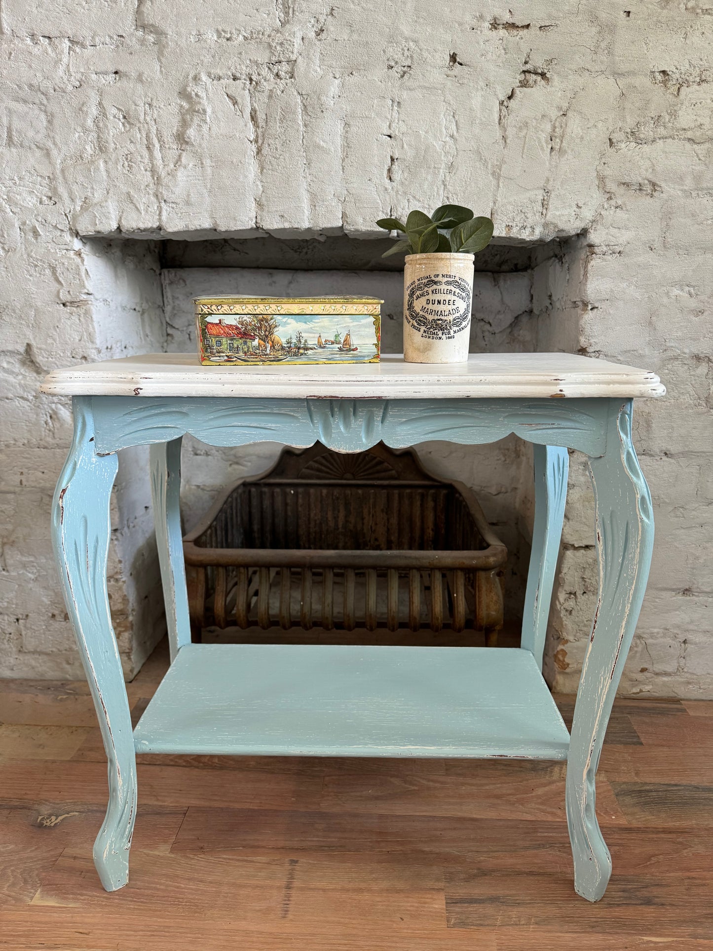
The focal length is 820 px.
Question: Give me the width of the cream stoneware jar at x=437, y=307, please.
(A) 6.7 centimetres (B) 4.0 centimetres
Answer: (A)

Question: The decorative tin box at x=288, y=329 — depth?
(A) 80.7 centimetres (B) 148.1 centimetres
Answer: (A)

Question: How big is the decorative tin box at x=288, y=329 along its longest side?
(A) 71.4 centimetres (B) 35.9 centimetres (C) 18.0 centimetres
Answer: (C)

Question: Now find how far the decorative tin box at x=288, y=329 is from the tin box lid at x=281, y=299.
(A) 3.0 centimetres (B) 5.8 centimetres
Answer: (A)

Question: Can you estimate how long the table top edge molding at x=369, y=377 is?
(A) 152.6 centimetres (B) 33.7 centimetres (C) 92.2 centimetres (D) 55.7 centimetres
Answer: (D)

